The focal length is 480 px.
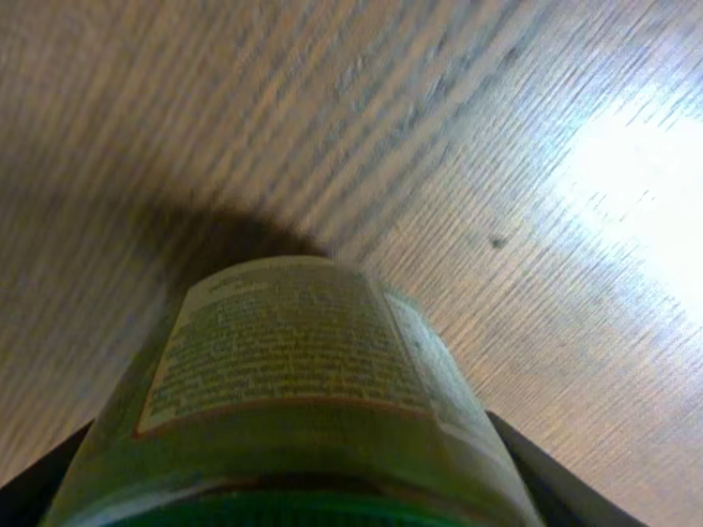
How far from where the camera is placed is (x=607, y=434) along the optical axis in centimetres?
14.4

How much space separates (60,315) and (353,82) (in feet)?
0.286

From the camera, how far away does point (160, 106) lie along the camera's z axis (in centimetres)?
9.3

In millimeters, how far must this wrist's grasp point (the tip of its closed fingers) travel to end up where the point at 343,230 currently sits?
45

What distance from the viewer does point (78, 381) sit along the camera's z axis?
0.381 ft

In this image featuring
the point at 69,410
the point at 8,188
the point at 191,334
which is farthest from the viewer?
the point at 69,410

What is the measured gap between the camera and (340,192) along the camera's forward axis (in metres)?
0.105

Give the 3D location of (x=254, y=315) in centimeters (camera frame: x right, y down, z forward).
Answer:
(-1.6, 0.8, 7.4)

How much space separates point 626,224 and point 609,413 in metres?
0.057

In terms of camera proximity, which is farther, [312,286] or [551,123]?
[551,123]

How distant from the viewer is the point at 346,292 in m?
0.084

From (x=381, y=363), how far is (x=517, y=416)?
0.086 m

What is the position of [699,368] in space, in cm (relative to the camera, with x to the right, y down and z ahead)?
(9.3, 2.8, 13.8)

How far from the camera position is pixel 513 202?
0.111m

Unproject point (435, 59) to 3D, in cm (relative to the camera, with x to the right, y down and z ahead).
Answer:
(1.7, -4.1, 9.7)

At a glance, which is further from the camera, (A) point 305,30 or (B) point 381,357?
(A) point 305,30

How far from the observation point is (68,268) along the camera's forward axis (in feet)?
0.341

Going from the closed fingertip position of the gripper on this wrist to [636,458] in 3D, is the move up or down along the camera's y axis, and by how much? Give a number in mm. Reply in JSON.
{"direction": "down", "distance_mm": 24}

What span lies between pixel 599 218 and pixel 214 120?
89 millimetres

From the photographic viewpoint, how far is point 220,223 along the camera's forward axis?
10.4cm

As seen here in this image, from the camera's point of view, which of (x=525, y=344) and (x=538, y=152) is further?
(x=525, y=344)

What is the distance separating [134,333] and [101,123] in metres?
0.050

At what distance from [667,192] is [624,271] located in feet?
0.066

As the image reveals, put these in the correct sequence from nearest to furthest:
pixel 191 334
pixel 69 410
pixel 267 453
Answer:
pixel 267 453
pixel 191 334
pixel 69 410

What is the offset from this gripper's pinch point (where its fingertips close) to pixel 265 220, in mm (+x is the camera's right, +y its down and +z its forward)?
(-9, -44, 11)

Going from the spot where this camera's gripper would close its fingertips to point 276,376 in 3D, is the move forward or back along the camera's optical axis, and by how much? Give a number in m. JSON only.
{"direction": "back", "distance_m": 0.033}

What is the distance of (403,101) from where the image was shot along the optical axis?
9.9cm
